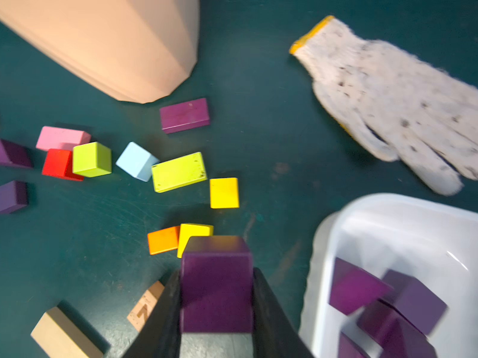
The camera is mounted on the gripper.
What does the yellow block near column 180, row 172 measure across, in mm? 31
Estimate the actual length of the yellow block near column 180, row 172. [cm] 6
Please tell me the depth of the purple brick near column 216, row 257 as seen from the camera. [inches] 3
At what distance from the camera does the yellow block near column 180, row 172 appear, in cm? 23
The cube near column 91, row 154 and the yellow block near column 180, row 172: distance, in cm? 11
